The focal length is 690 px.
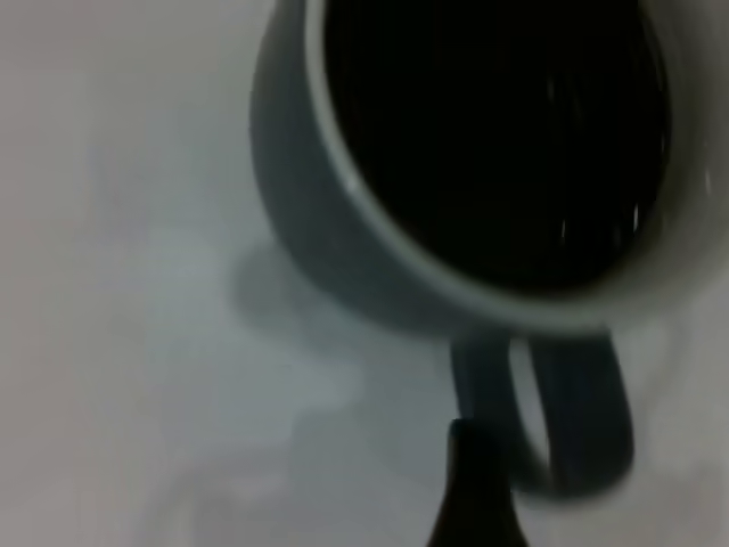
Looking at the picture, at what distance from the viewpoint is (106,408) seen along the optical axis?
0.187 meters

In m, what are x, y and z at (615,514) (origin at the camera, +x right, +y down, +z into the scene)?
(0.080, 0.073, 0.217)

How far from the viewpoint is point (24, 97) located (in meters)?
0.183

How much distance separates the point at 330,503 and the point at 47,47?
14.6 cm

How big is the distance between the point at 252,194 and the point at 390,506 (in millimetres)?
98

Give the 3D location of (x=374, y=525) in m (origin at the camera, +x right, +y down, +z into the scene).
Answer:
(0.005, 0.071, 0.201)

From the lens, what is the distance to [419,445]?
20.4 cm

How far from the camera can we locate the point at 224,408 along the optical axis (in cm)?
19.3

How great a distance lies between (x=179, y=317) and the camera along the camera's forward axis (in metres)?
0.191

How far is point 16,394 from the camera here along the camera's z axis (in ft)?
0.601

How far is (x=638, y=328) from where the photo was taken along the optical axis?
0.219 m

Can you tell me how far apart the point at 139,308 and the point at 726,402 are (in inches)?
7.20

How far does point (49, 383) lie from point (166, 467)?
0.038 meters

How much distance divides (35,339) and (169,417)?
40 mm

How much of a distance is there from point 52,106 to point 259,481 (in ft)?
0.379

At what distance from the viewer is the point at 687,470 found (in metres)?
0.221

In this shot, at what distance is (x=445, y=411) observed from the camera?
0.206 meters

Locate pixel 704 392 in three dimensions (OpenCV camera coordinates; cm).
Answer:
(11.0, 3.6, 22.2)
